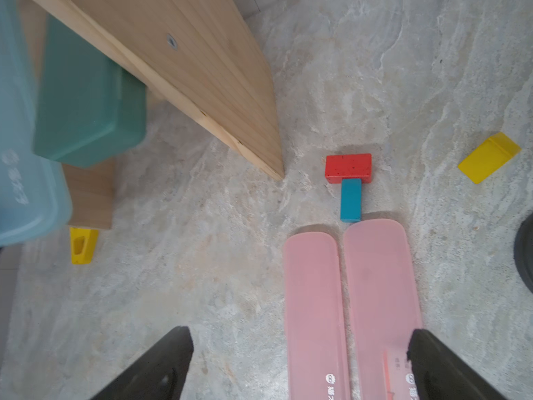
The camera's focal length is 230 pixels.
In the camera's image, would moving the blue block seen at (x=351, y=185) straight to the left head it toward the yellow block seen at (x=497, y=149)? -> no
Is the yellow block seen at (x=497, y=149) lost if only the right half of the frame is kept? -> no
